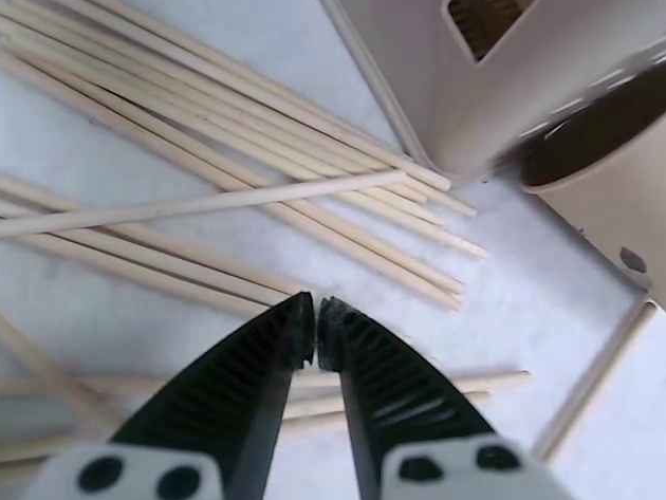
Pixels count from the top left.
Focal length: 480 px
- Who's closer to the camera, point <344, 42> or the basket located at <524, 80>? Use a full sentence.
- From the camera's viewpoint, the closer of point <344, 42> and the basket located at <524, 80> is the basket located at <524, 80>.
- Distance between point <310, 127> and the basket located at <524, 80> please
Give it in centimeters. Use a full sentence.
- The real-world distance between point <310, 127> and the basket located at <524, 80> is approximately 8.5 cm.
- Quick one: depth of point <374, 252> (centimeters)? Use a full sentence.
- In camera coordinates, point <374, 252> has a depth of 18.8 cm.
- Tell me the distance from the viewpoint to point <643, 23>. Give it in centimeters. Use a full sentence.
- Measured from the camera, point <643, 23> is 11.1 cm away.
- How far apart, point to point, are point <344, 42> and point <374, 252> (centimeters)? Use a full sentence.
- The actual distance between point <344, 42> and point <374, 252> is close to 9.6 cm.
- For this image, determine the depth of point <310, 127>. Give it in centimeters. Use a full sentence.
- From where the picture was taken, point <310, 127> is about 19.4 cm away.
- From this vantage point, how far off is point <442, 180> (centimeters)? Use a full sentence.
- The camera sees point <442, 180> at a depth of 19.9 cm.
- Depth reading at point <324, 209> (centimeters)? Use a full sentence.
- The depth at point <324, 209> is 18.8 cm.
